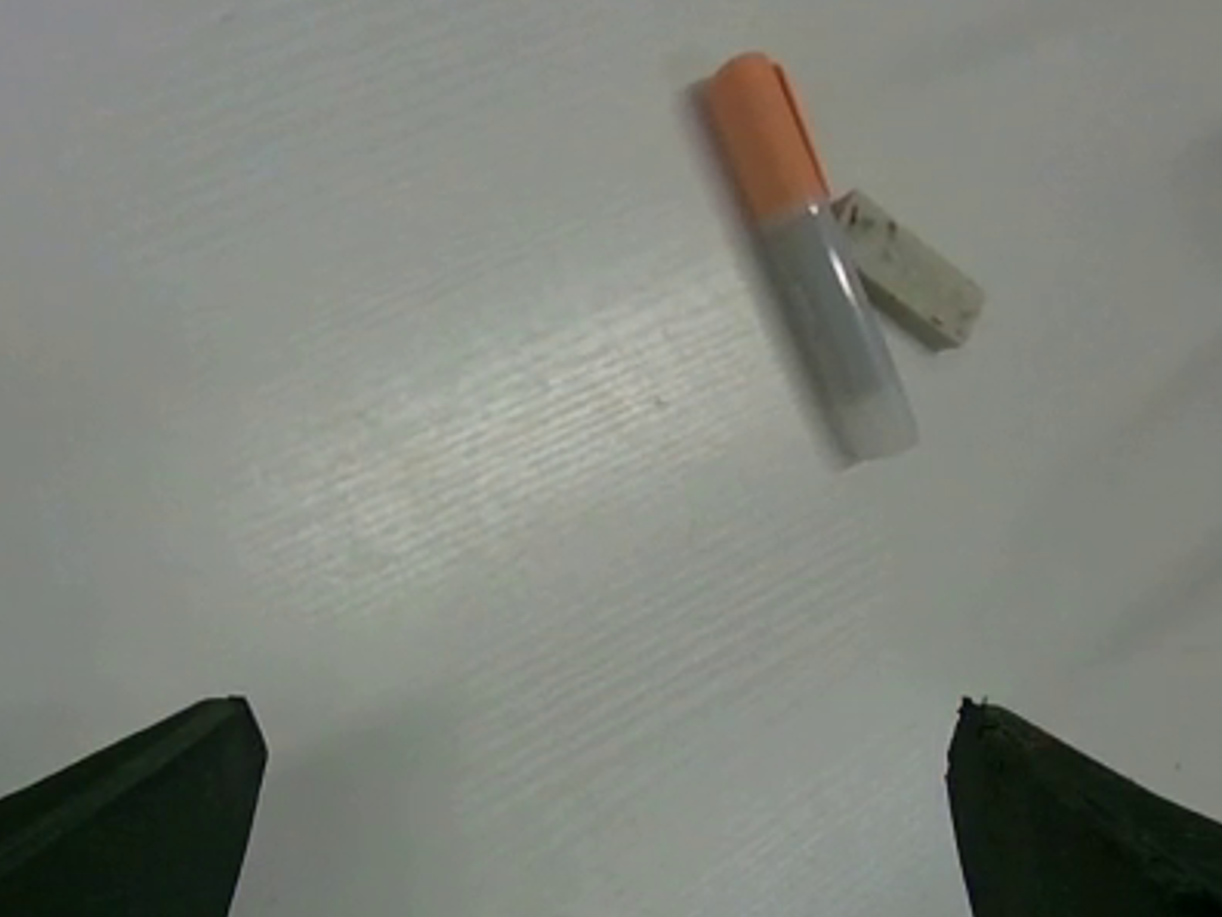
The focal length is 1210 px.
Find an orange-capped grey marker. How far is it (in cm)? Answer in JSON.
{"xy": [748, 97], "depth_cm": 32.8}
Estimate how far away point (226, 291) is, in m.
0.295
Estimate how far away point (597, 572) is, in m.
0.331
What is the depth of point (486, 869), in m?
0.319
